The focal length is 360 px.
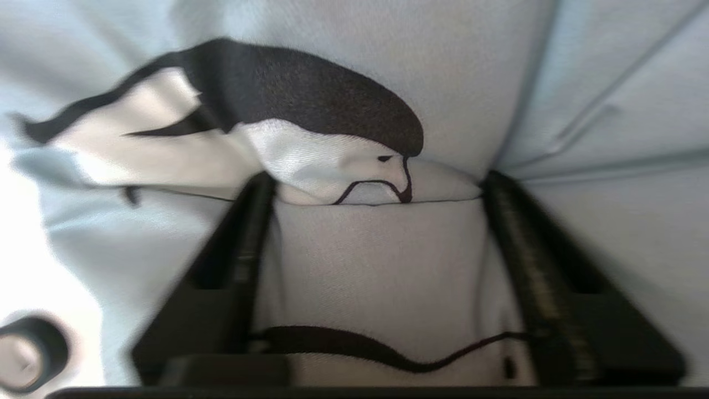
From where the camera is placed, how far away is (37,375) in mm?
269

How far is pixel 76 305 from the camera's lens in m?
0.267

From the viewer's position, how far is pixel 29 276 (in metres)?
0.266

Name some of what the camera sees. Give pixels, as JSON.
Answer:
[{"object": "penguin pillow", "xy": [388, 266]}]

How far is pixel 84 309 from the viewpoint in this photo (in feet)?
0.876
